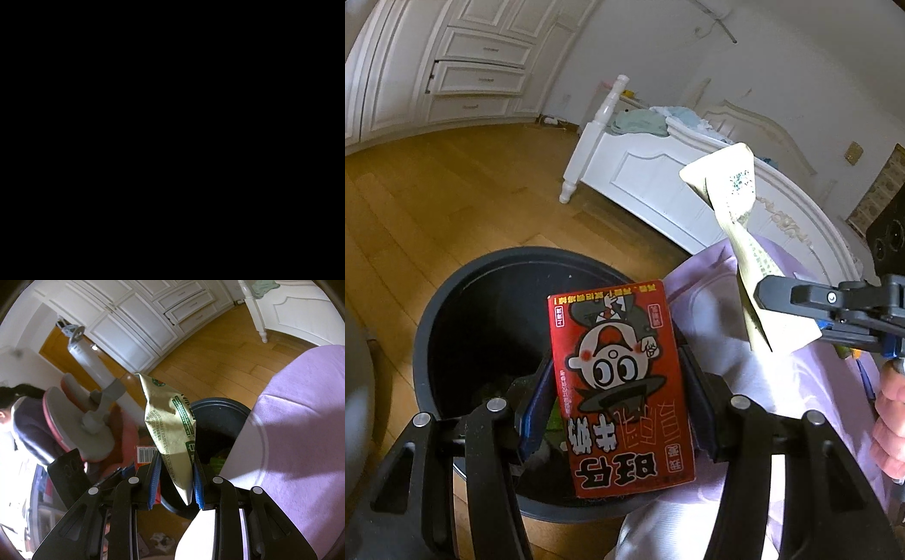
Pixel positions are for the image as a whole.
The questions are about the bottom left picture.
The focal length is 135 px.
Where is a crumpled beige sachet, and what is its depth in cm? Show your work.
Location: (170, 431)
Opposite edges: (154, 442), (195, 428)
Apparent span = √((195 - 154)² + (442 - 428)²) = 43 px
Real span ≈ 4.1 cm
Distance from the camera = focal length × real span / apparent span = 135 × 4.1 / 43 = 12.9 cm
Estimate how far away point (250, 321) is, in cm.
100.8
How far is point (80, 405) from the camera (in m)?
0.526
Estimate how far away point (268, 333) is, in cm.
76.3
